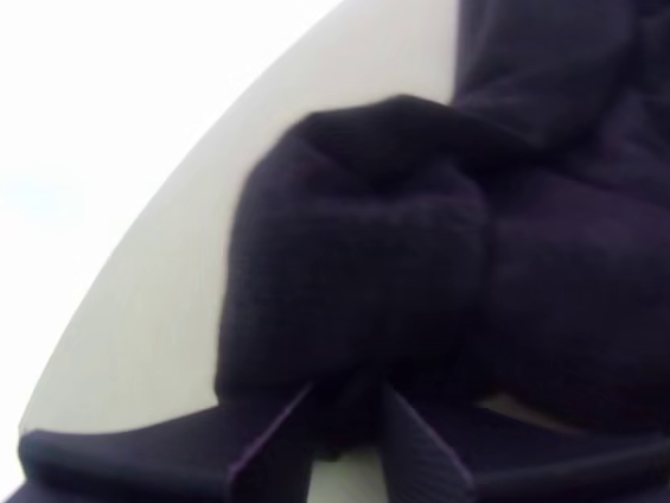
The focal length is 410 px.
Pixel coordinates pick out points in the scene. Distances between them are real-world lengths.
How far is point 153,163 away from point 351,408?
1.312 feet

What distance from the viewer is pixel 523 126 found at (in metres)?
0.13

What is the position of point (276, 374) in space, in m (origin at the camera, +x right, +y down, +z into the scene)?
(-0.015, 0.031, 0.100)

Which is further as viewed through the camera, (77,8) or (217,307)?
(77,8)

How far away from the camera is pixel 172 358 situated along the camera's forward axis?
186mm

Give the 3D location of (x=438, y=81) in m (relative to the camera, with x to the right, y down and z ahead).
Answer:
(0.052, -0.088, 0.192)

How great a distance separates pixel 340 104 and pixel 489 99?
4.33 inches

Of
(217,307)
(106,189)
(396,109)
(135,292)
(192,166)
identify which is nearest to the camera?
(396,109)

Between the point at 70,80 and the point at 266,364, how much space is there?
0.40 m

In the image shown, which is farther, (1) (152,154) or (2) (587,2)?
(1) (152,154)

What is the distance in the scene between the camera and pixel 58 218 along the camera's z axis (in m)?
0.37

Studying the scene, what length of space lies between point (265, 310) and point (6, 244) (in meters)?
0.41

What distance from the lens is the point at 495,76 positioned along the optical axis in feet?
0.45

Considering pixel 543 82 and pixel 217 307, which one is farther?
pixel 217 307

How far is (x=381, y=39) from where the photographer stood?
0.815ft

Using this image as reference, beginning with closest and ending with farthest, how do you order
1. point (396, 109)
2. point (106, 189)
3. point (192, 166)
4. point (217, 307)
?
point (396, 109), point (217, 307), point (192, 166), point (106, 189)

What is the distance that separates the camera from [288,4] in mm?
431

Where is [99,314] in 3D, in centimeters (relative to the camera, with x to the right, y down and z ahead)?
(-17.2, 4.3, 26.0)

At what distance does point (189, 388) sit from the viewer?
16.9 centimetres

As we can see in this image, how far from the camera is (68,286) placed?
0.40 metres

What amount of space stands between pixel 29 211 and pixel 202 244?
0.28 meters

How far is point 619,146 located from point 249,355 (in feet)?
0.46

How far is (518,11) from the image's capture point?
13.8 cm
